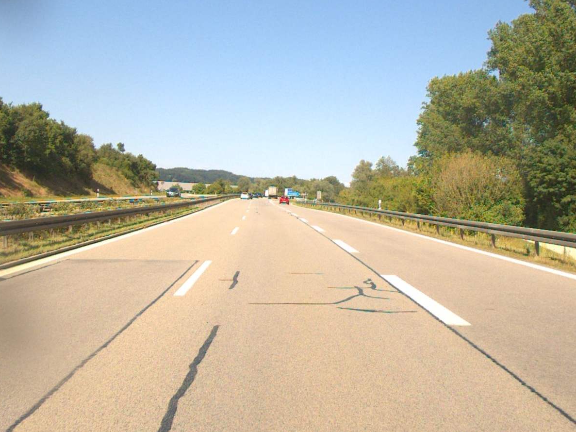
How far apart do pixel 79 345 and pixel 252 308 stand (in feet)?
9.79

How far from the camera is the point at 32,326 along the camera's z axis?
355 inches

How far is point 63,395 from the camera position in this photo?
5.98 metres

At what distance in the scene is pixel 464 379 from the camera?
21.9 feet

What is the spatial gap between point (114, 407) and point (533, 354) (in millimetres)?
4164

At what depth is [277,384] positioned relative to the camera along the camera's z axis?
253 inches

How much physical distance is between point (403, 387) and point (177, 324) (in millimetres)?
3631

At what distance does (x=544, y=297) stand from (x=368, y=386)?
6.72 meters

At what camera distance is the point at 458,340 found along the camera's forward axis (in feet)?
27.7

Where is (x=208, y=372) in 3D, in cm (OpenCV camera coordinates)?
(-69, 129, 681)

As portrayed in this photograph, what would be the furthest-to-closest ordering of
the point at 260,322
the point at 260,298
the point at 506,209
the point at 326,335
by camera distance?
the point at 506,209, the point at 260,298, the point at 260,322, the point at 326,335

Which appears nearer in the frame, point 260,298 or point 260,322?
point 260,322

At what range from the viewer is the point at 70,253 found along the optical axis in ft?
64.3

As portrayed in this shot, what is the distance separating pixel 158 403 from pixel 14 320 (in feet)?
14.1

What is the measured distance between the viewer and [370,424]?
532 centimetres

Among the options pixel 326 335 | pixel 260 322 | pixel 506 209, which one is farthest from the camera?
pixel 506 209

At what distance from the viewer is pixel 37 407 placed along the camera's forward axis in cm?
570

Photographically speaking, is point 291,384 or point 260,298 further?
point 260,298

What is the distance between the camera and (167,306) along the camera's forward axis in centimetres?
1080

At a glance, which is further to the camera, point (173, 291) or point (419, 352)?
point (173, 291)

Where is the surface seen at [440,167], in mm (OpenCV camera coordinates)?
(14783, -4489, 75760)

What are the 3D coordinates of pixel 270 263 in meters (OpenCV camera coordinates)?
(-0.39, 1.01, 17.46)

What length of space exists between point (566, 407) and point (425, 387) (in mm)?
1092
